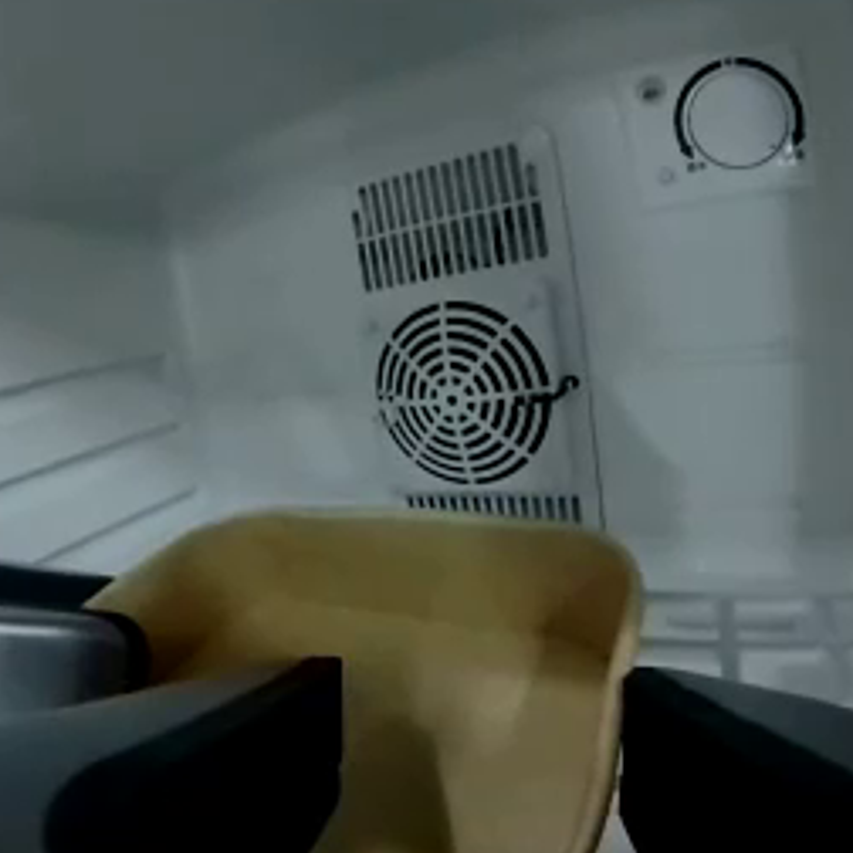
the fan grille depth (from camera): 20.7 cm.
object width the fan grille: 7.9 cm.
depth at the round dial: 15.2 cm.
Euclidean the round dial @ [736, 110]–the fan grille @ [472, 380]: 14.2 cm.
